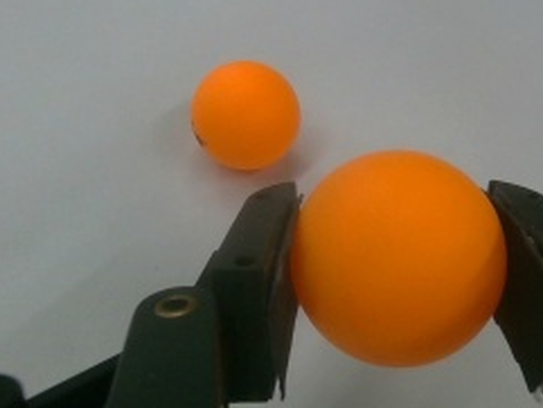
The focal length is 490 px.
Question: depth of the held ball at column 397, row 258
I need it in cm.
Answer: Looks like 6.6cm.

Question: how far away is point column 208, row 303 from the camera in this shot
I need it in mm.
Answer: About 66mm from the camera.

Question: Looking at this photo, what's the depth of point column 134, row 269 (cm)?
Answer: The depth is 17.3cm.

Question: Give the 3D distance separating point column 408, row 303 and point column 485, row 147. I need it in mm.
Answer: I get 167mm.

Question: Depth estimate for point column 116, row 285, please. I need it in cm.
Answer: 17.0cm or so.

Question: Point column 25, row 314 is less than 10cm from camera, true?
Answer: No.

